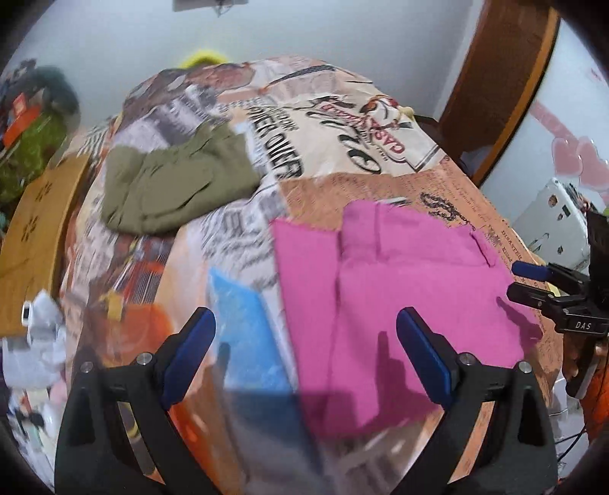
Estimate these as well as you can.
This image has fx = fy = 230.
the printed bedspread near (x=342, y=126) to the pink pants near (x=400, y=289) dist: 32.9 centimetres
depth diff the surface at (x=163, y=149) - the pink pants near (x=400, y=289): 19.5 centimetres
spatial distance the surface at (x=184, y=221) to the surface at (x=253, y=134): 21.3 centimetres
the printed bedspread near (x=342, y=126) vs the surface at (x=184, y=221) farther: the printed bedspread near (x=342, y=126)
